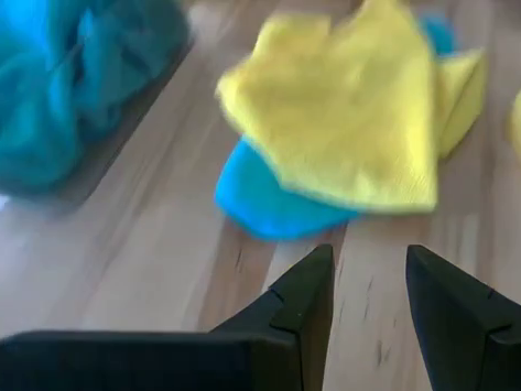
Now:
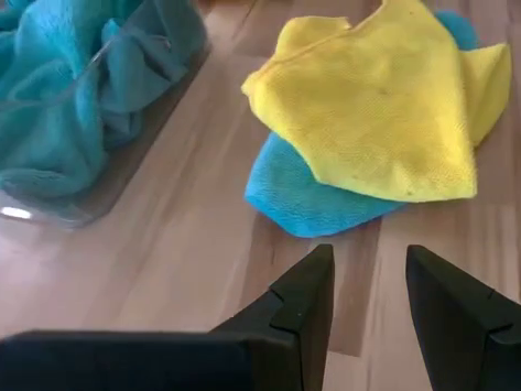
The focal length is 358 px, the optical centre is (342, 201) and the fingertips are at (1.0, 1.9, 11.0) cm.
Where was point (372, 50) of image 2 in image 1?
[347, 56]
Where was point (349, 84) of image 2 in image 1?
[321, 89]
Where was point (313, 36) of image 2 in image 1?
[290, 40]
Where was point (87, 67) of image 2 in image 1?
[62, 60]
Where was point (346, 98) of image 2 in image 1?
[316, 104]
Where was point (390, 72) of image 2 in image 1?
[362, 79]
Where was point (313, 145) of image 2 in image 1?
[282, 149]
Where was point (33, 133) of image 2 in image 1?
[6, 124]
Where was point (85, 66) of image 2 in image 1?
[60, 59]
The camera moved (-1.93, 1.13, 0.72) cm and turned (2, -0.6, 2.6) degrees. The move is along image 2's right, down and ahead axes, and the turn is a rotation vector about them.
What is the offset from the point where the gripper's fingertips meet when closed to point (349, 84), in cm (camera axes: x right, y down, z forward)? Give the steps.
In image 1: (321, 89)
Lens distortion: small
Without the rotation = (321, 89) rotated by (-2, 0.6, -2.6) degrees = (320, 104)
Shift in x = 320 - 349 = -29 px
Pixels from centre = 320 - 342 = -22 px
Depth = (focal length × move right - pixels from centre × move ahead) / shift = (358 × (-1.93) - (-22) × 0.72) / (-29) = (-690.94 - (-15.84)) / (-29) = -675.1 / (-29) = 23.3 cm
Right of the camera = (x - centre x) × depth / focal length = (349 - 342) × 23.3 / 358 = 0.5 cm
Down from the camera = (y - centre y) × depth / focal length = (84 - 201) × 23.3 / 358 = -7.6 cm
Offset = (right, down, depth) - fingertips = (0.5, -7.6, 23.3) - (1.0, 1.9, 11.0) = (-0.5, -9.5, 12.3) cm
Would the fingertips close on that exact spot? no
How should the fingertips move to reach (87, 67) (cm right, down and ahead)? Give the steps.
In image 1: (62, 60)
Lens distortion: small
Without the rotation = (62, 60) rotated by (-2, 0.6, -2.6) degrees = (66, 88)
Shift in x = 66 - 87 = -21 px
Pixels from centre = 66 - 342 = -276 px
Depth = (focal length × move right - pixels from centre × move ahead) / shift = (358 × (-1.93) - (-276) × 0.72) / (-21) = (-690.94 - (-198.72)) / (-21) = -492.22 / (-21) = 23.4 cm
Right of the camera ≈ -16.9 cm
Down from the camera ≈ -8.9 cm
Offset = (right, down, depth) - fingertips = (-16.9, -8.9, 23.4) - (1.0, 1.9, 11.0) = (-17.9, -10.8, 12.4) cm
Would the fingertips close on that exact spot? no
